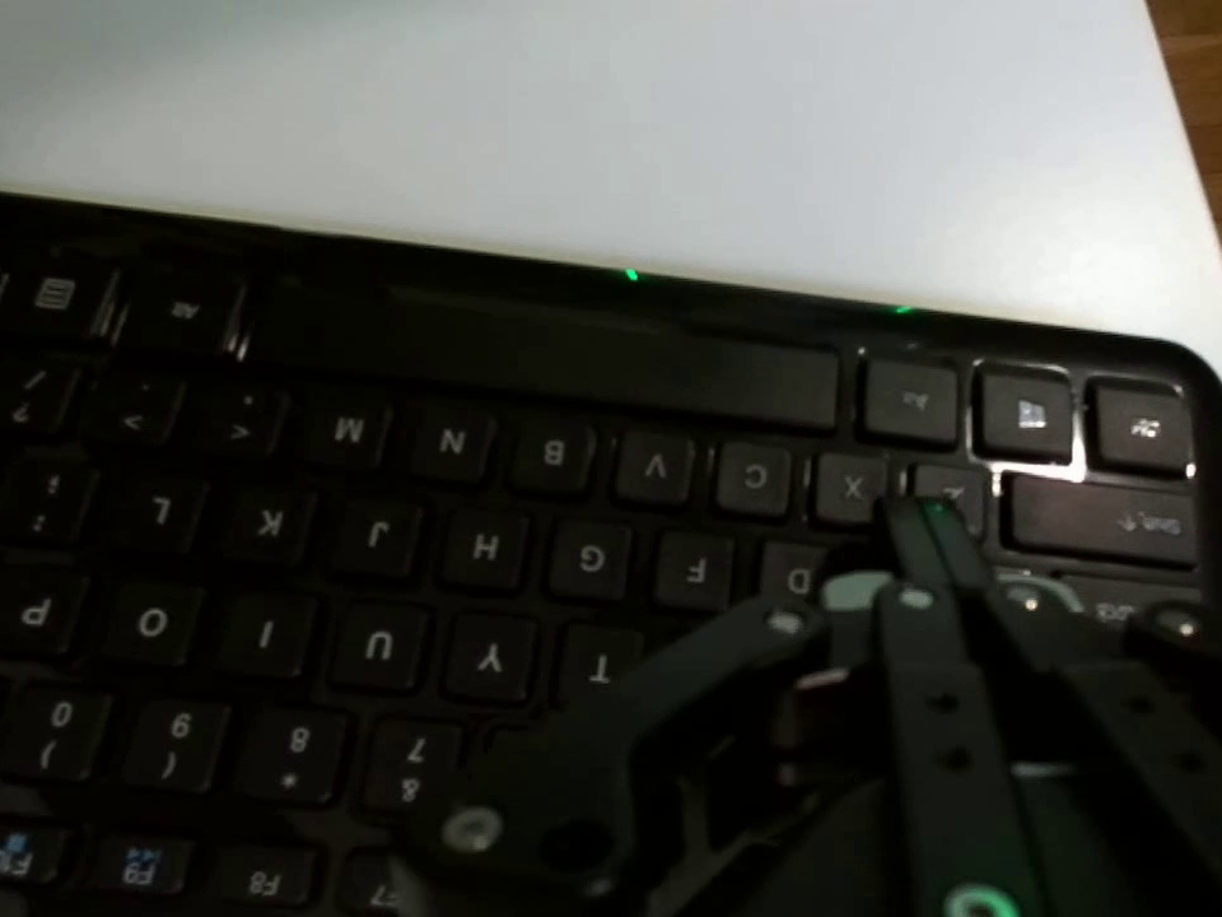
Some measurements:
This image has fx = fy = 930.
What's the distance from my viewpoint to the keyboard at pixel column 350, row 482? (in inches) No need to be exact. Estimated at 7 in.
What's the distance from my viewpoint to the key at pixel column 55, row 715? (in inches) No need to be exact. Estimated at 6 in.
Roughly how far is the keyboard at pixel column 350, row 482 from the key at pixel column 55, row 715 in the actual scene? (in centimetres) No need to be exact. I get 6 cm.
